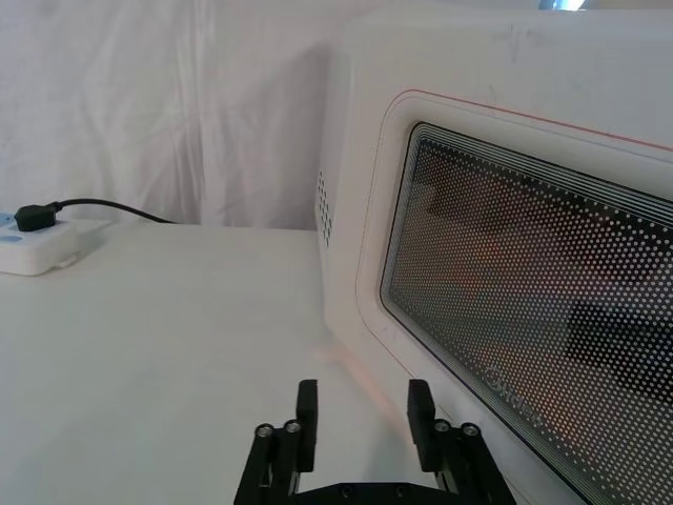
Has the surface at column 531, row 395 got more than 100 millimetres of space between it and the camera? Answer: Yep.
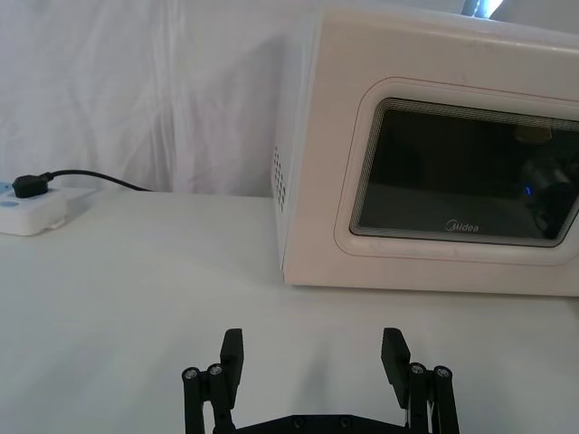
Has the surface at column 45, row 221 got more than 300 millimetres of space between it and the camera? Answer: Yep.
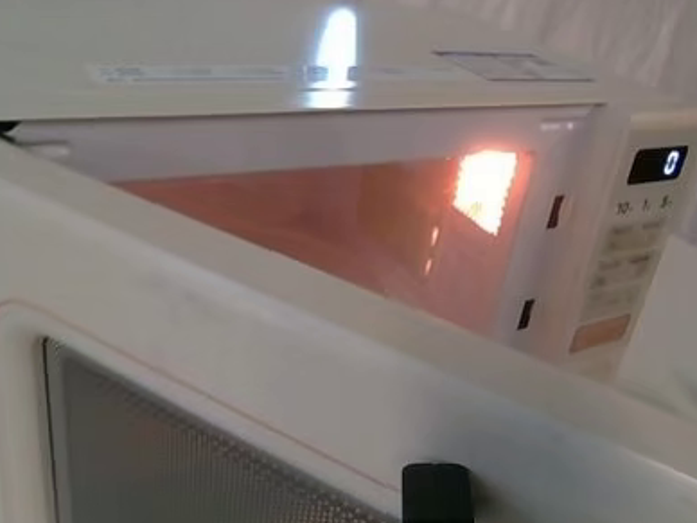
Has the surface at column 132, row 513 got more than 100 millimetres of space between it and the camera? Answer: Yep.
